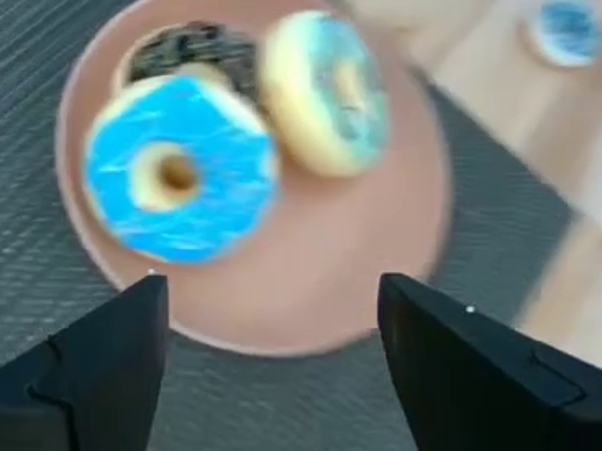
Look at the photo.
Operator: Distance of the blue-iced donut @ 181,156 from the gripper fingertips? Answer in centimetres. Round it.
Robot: That's about 11cm.
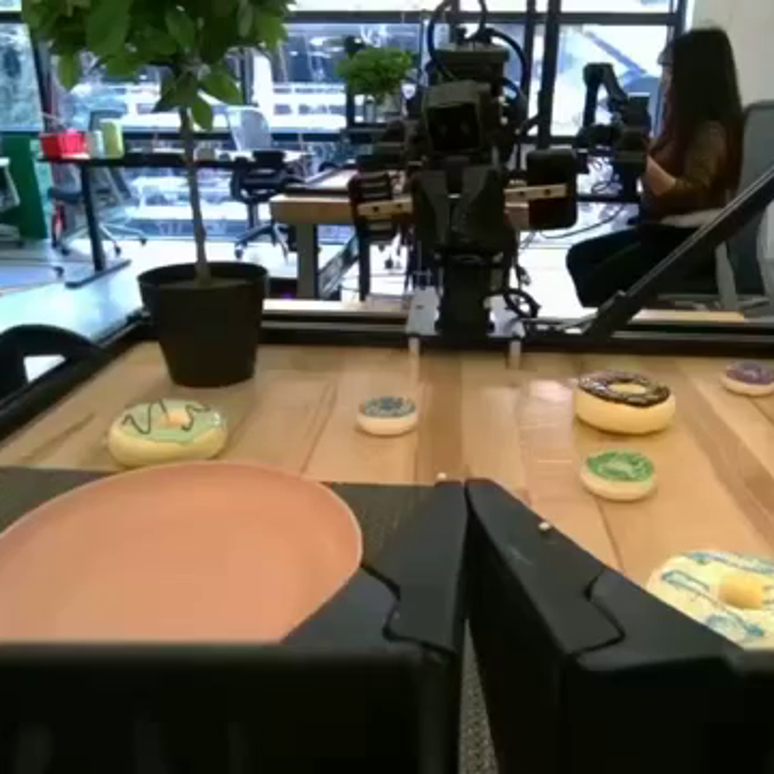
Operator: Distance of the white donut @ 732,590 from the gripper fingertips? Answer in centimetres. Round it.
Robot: That's about 28cm.
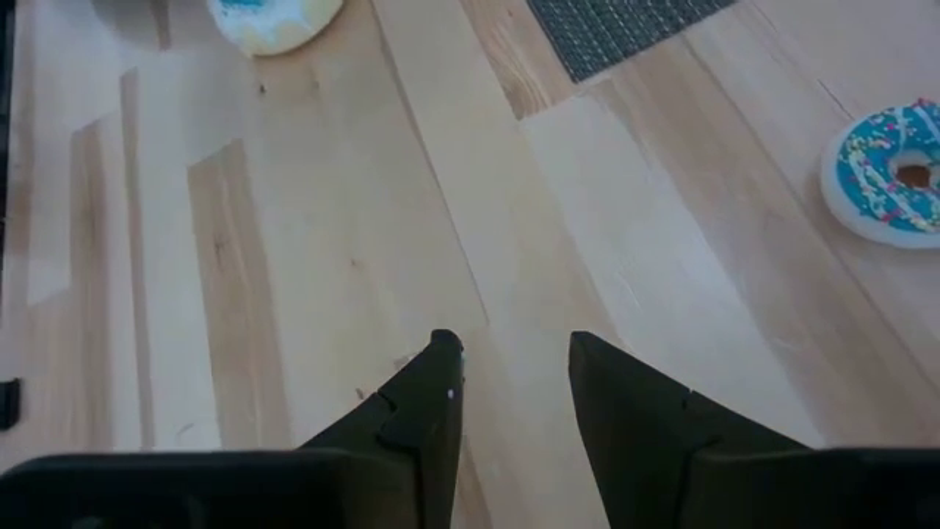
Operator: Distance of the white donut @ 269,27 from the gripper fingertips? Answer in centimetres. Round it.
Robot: That's about 23cm.
